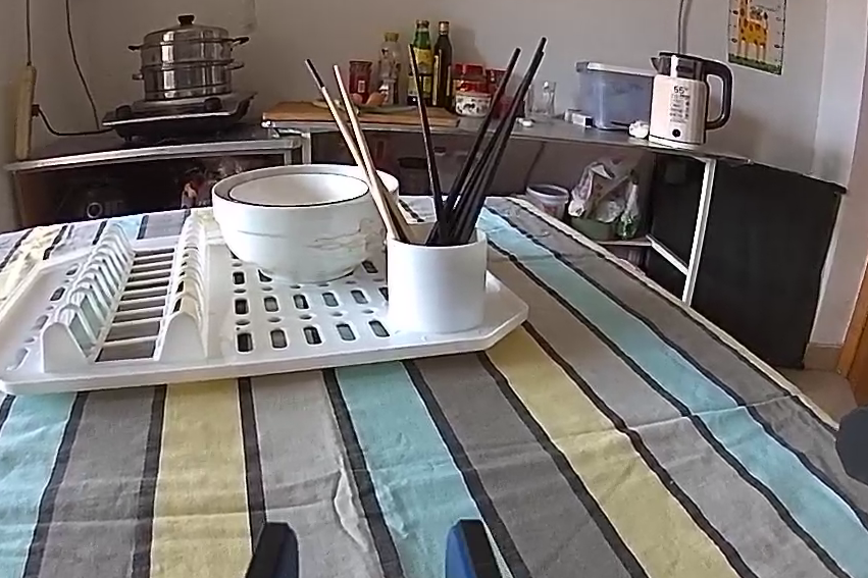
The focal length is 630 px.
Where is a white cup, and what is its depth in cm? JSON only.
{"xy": [437, 286], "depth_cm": 39.7}
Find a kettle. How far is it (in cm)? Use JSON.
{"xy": [680, 98], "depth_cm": 125.6}
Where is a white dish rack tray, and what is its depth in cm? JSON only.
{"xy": [119, 314], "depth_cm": 45.2}
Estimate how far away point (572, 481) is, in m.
0.297
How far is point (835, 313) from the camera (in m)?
1.763
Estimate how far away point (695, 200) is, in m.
1.524
